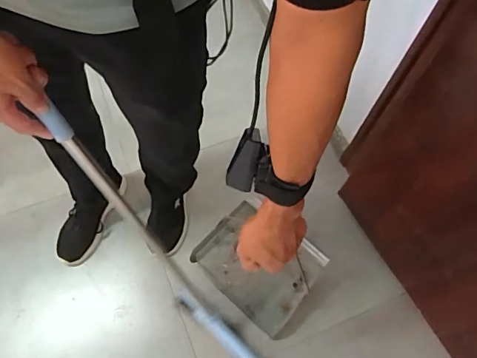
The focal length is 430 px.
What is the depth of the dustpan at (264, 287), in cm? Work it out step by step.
Endpoints: (216, 224), (302, 300)
Real size ≈ 28.8 cm
Size in the image = sqrt((302 - 216)^2 + (300 - 224)^2) = 115 px
Distance = focal length * real size / size in the image = 430 * 28.8 / 115 = 107.7 cm
